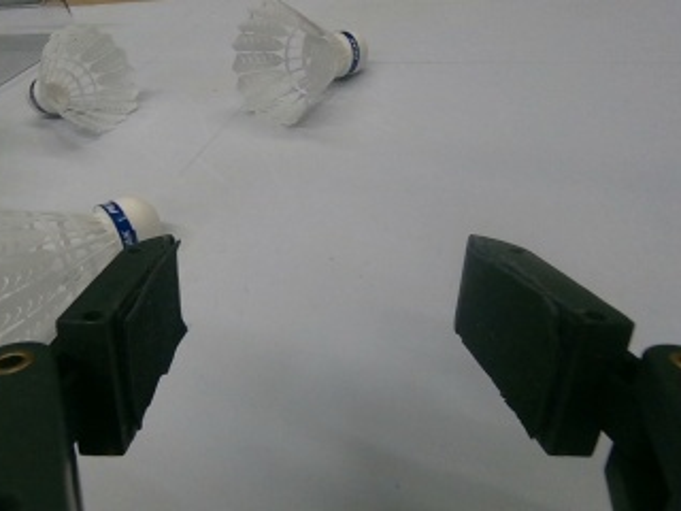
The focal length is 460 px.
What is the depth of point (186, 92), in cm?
31.4
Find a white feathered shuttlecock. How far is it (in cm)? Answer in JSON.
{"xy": [294, 56], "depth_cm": 25.4}
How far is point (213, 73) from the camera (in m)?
0.33
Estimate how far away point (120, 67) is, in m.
0.31
